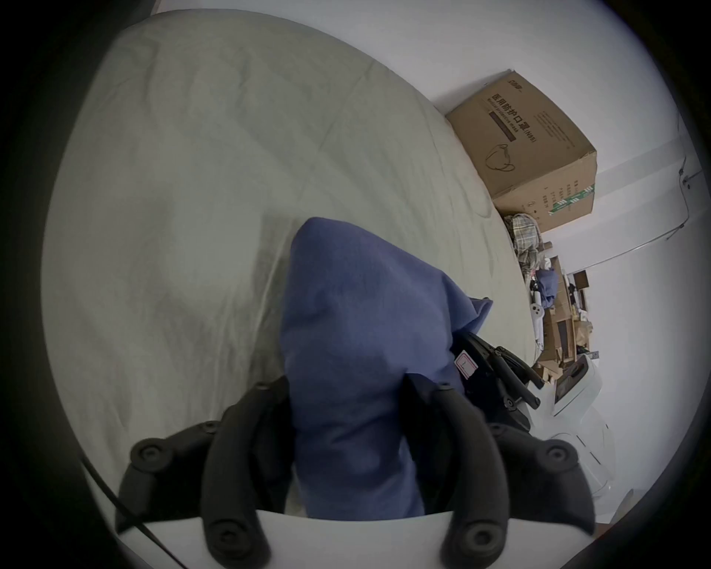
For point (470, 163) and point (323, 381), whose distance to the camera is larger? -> Point (470, 163).
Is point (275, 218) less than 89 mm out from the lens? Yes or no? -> No.
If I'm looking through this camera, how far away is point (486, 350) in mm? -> 157 mm.
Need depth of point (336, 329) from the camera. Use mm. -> 89 mm.
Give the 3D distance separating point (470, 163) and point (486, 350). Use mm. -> 730 mm.
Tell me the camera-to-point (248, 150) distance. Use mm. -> 117 mm.
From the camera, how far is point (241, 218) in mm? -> 106 mm.
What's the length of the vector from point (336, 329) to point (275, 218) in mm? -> 79 mm.
